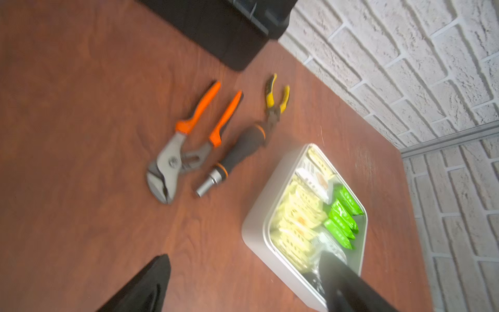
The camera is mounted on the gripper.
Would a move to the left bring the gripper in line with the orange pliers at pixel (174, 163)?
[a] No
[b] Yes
b
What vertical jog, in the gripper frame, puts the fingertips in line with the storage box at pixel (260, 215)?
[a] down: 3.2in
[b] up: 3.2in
a
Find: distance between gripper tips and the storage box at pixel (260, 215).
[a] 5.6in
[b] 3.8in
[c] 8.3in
a
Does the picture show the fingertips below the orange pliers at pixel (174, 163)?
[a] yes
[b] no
a
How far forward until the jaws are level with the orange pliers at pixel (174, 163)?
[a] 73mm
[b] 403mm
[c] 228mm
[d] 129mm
d
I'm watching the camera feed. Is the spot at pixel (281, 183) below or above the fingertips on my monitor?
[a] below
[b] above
b
